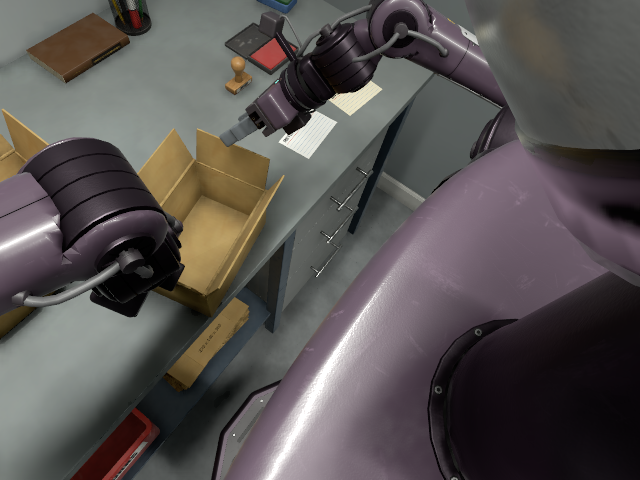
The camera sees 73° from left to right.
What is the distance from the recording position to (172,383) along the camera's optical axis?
4.208 feet

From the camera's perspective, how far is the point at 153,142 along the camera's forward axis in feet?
2.89

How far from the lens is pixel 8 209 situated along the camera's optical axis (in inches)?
9.58

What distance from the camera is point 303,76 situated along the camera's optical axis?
1.817 ft

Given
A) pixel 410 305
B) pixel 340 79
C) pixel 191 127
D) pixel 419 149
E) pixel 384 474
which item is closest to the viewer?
pixel 384 474

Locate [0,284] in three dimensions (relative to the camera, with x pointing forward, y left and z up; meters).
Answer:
(0.233, 0.174, -0.024)

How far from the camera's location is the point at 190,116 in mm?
925

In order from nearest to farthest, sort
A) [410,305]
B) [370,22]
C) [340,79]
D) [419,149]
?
[410,305], [370,22], [340,79], [419,149]

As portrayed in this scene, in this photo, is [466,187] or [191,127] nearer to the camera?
[466,187]

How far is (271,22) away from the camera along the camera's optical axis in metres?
0.54

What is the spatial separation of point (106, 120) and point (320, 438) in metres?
0.92

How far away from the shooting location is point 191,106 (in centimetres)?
93.8

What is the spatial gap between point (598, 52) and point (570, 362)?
8.7cm

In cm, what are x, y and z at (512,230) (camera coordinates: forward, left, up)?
(19.5, -8.7, 0.4)

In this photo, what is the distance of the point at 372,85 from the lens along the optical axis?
1041mm

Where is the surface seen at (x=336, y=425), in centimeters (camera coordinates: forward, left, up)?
(14.8, -0.6, -6.4)

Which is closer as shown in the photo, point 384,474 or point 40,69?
point 384,474

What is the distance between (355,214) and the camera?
1.73m

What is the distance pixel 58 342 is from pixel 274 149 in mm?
531

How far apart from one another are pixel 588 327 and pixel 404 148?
1714mm

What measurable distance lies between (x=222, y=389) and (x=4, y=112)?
1135mm

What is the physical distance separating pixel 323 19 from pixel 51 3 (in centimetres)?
62.8

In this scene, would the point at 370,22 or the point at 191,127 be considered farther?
the point at 191,127
